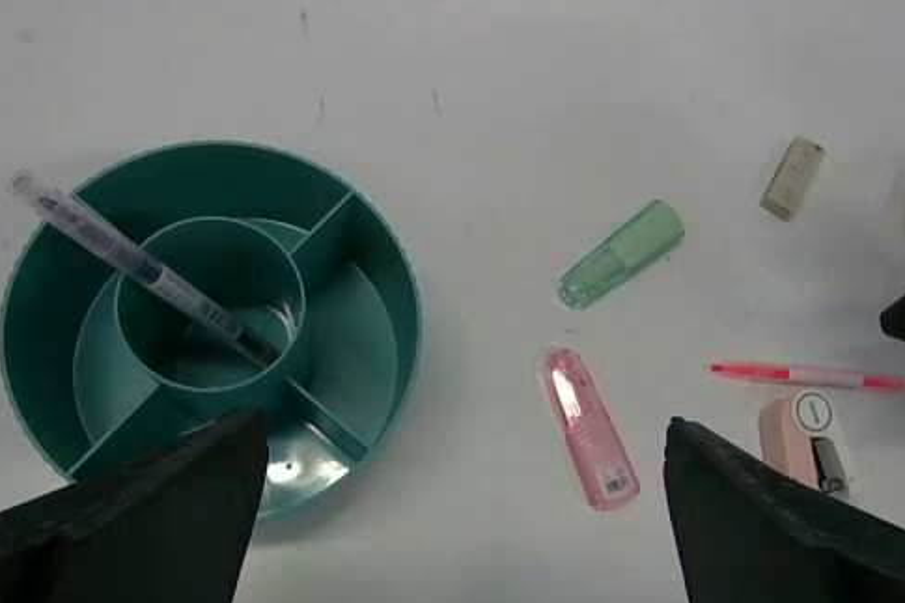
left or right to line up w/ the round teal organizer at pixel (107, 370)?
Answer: left
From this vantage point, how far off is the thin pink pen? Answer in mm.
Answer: 417
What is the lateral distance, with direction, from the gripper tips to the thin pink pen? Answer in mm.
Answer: right 169
